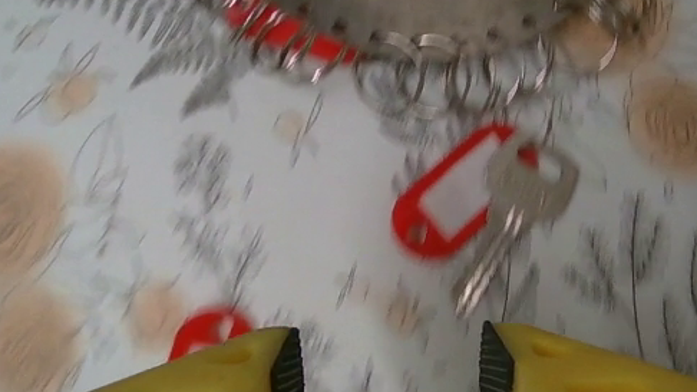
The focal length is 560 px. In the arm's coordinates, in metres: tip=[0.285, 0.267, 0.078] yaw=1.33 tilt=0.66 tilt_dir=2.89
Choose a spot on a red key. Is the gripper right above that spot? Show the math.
Red key: at (473, 204)
Spot straight below the gripper: (389, 317)
Gap right in the picture ≈ 0.026 m
Gap up in the picture ≈ 0.031 m
Picture right, in the arm's axes = (cos(yaw), sin(yaw)) = (cos(1.33), sin(1.33)) = (0.238, 0.971)
Picture up, in the arm's axes = (-sin(yaw), cos(yaw)) = (-0.971, 0.238)
Move = gap right × picture right + gap up × picture up = 0.026 × (0.238, 0.971) + 0.031 × (-0.971, 0.238) = (-0.024, 0.033) m
Goal = tip + move = (0.285, 0.267) + (-0.024, 0.033) = (0.261, 0.300) m
Length of the move = √((-0.024)² + 0.033²) = 0.041 m
Lined up (within 0.02 m)? 0.041 ≥ 0.02, so no
